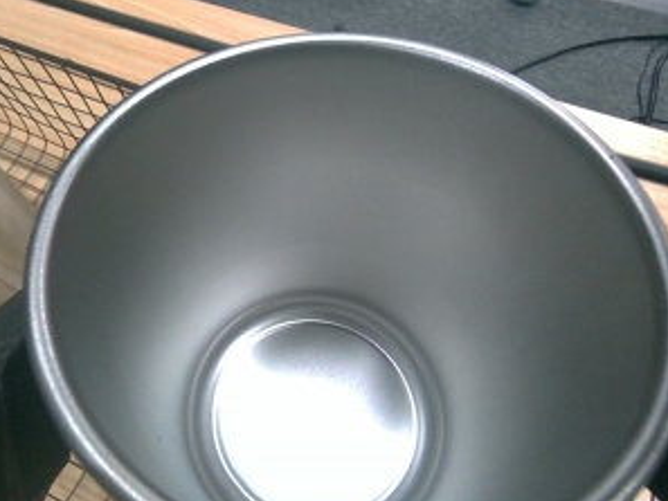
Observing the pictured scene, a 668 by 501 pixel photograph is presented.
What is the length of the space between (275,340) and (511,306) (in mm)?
57

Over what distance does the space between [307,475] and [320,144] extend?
0.069m

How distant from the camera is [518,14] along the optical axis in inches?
52.48

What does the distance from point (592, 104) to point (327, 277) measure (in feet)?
4.221

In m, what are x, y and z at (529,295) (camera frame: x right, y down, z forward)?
(0.035, 0.008, 0.092)

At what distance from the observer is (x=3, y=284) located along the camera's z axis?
187 mm

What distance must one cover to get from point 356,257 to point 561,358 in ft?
0.153

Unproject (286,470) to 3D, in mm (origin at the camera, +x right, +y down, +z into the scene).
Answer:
(-10, 47, 104)

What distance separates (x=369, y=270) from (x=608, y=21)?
1534 mm

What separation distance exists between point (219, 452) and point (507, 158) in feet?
0.273

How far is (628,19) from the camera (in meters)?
1.347

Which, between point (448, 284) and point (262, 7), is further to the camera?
point (262, 7)

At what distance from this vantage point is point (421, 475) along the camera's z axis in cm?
10.4

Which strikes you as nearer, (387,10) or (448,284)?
(448,284)

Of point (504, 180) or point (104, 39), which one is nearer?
point (504, 180)

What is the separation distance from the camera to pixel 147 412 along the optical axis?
0.279 feet

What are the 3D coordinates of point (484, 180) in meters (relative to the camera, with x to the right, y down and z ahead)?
(0.027, -0.013, 0.093)

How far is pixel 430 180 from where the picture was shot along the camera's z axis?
0.321 feet

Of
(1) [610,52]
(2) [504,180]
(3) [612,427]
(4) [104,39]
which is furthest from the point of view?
(1) [610,52]

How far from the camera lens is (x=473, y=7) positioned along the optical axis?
133.0 cm

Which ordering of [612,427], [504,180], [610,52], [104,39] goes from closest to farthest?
1. [612,427]
2. [504,180]
3. [104,39]
4. [610,52]

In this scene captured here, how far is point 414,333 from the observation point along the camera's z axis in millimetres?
116

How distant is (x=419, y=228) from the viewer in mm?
103
